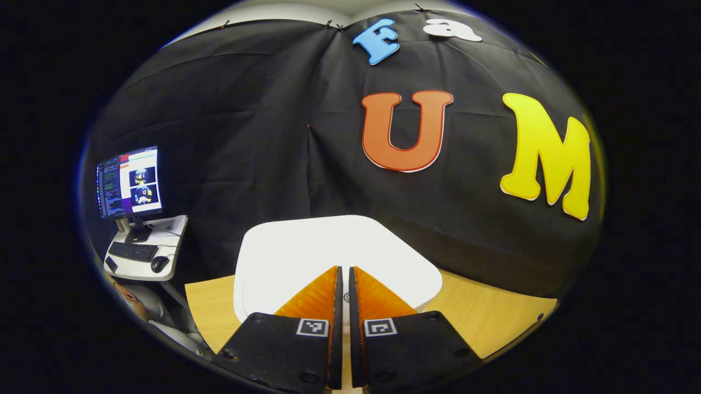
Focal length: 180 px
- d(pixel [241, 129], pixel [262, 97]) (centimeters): 18
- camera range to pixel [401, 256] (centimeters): 20
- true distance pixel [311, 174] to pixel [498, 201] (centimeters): 67
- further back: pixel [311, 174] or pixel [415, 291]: pixel [311, 174]
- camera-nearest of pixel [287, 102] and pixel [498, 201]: pixel [498, 201]
